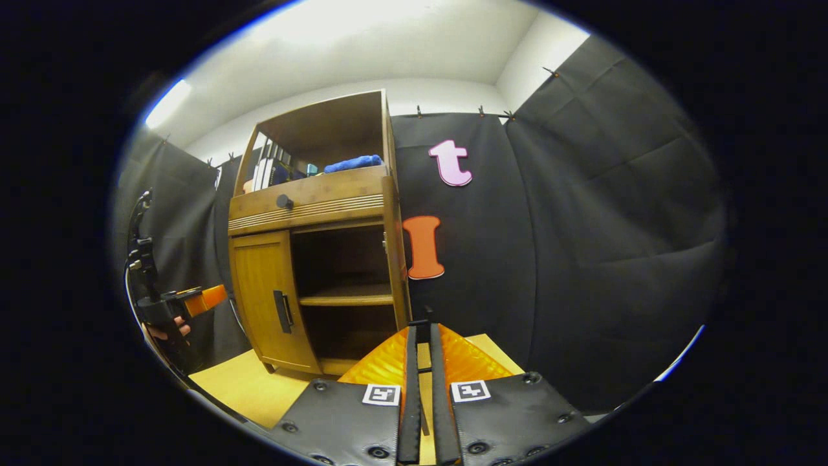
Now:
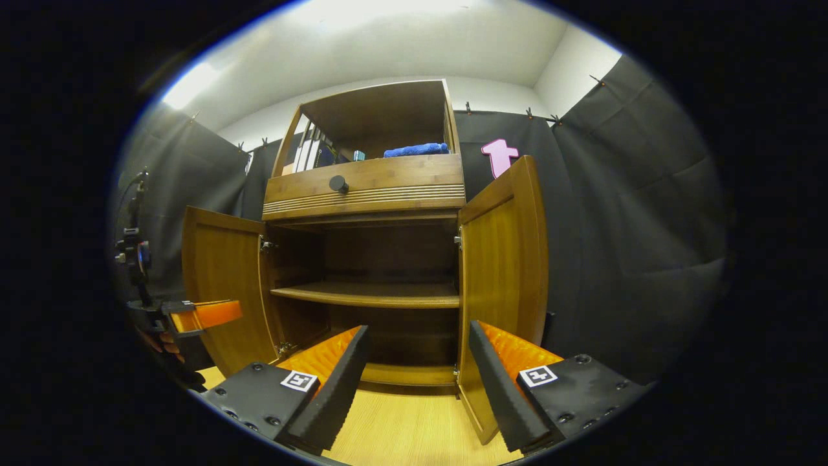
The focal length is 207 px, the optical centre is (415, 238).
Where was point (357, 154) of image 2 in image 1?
[309, 167]
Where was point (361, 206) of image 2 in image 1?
[304, 219]
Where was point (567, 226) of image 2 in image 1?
[519, 221]
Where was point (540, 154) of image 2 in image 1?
[490, 151]
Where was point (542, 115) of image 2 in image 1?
[495, 112]
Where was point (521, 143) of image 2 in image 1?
[470, 142]
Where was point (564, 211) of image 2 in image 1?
[515, 207]
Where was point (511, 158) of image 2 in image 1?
[459, 158]
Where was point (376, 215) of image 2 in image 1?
[317, 227]
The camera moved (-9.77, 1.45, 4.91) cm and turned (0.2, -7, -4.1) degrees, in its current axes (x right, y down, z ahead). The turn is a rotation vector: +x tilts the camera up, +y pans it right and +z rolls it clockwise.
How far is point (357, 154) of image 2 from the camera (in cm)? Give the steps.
Same point in image 1: (309, 167)
Lens distortion: too large to triangulate
Depth by eye ≈ 75.4 cm
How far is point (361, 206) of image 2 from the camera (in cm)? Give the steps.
Same point in image 1: (304, 219)
Lens distortion: too large to triangulate
Depth by eye ≈ 45.6 cm
